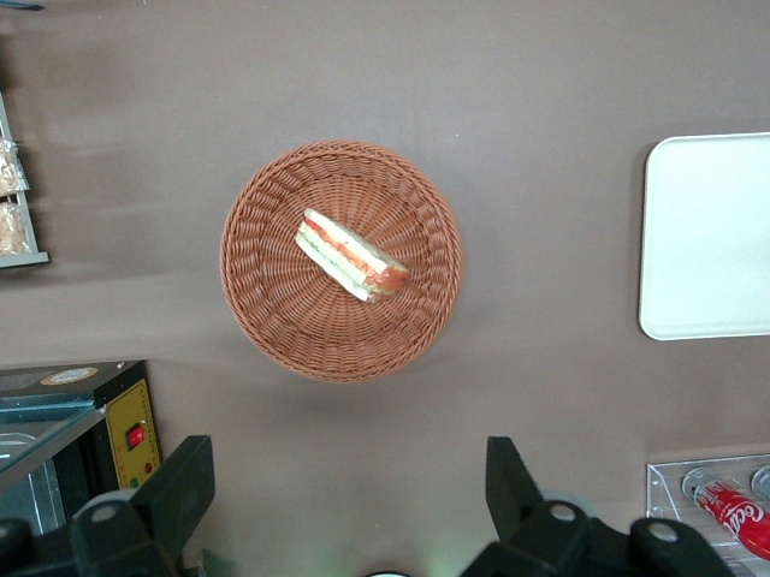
The sandwich at (x=351, y=255) vs the basket at (x=259, y=301): which is smaller in real life? The sandwich.
how far and which way, in camera directions (left/right, up/down, forward/back), is the sandwich at (x=351, y=255) from the basket at (x=259, y=301)? (in cm) 12.6 cm to the right / 5.1 cm up / 8.9 cm back.
Imagine someone sliding the tray at (x=710, y=241) over to the sandwich at (x=351, y=255). Right or left, in the image? Left.
